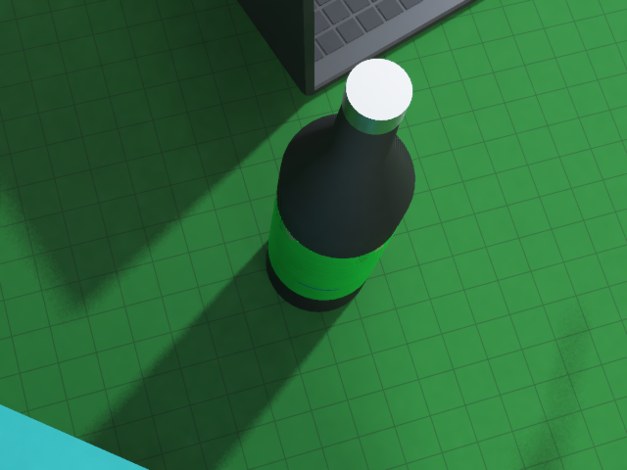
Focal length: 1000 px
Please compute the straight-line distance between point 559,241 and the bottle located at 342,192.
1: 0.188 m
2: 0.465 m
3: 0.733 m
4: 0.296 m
4
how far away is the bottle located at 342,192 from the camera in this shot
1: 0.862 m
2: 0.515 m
2
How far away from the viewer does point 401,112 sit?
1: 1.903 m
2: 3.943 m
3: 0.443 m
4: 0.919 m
3
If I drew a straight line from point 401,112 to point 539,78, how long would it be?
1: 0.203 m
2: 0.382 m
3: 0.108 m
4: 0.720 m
2
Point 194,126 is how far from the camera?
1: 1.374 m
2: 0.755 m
2
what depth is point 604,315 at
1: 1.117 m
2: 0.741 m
2
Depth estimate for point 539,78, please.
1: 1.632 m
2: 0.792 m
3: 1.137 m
2
